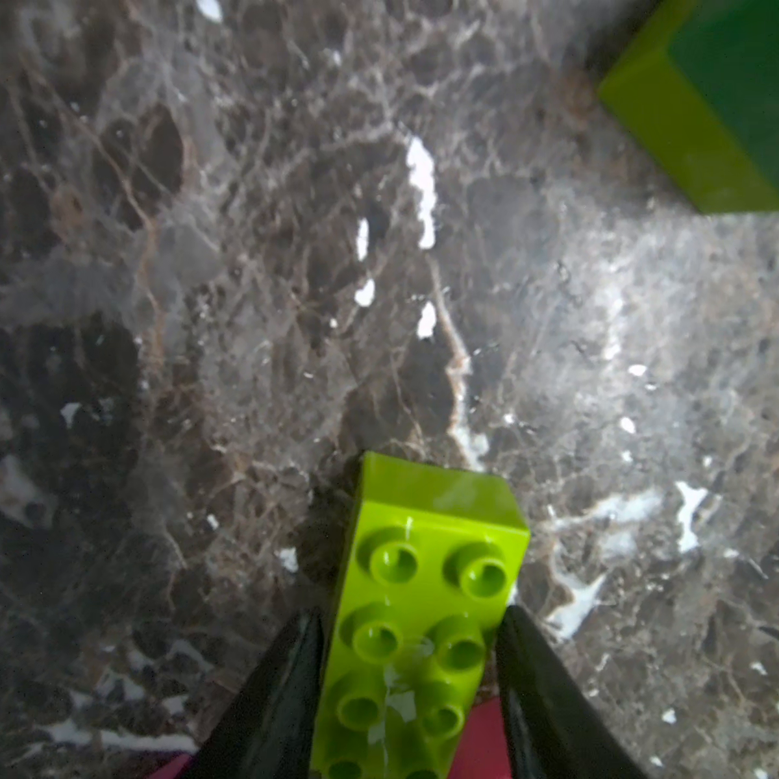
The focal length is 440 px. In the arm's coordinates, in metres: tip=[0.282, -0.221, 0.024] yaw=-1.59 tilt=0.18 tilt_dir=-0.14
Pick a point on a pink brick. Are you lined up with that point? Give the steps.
Pink brick: pixel (478, 735)
Where the gripper would land: (401, 625)
Offset right in the image: about 0.020 m
Offset up in the image: about -0.038 m
Image right, in the arm's axes = (cos(yaw), sin(yaw)) = (cos(-1.59), sin(-1.59)) = (-0.019, -1.000)
Image up, in the arm's axes = (-sin(yaw), cos(yaw)) = (1.000, -0.019)
Move = offset right * image right + offset up * image up = 0.020 * (-0.019, -1.000) + (-0.038) * (1.000, -0.019) = (-0.038, -0.019) m
New position = tip + move = (0.282, -0.221) + (-0.038, -0.019) = (0.244, -0.240) m
Distance to move = sqrt((-0.038)^2 + (-0.019)^2) = 0.042 m
Lined up (within 0.02 m)? 0.042 >= 0.02, so no
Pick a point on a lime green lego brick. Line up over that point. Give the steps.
Lime green lego brick: pixel (423, 608)
Where the gripper would land: (401, 625)
Offset right in the image: about 0.004 m
Offset up in the image: about 0.012 m
Image right, in the arm's axes = (cos(yaw), sin(yaw)) = (cos(-1.59), sin(-1.59)) = (-0.019, -1.000)
Image up, in the arm's axes = (-sin(yaw), cos(yaw)) = (1.000, -0.019)
Move = offset right * image right + offset up * image up = 0.004 * (-0.019, -1.000) + 0.012 * (1.000, -0.019) = (0.012, -0.004) m
New position = tip + move = (0.282, -0.221) + (0.012, -0.004) = (0.294, -0.225) m
Distance to move = sqrt(0.012^2 + (-0.004)^2) = 0.013 m
Lined up already (within 0.02 m)? 0.013 < 0.02, so yes
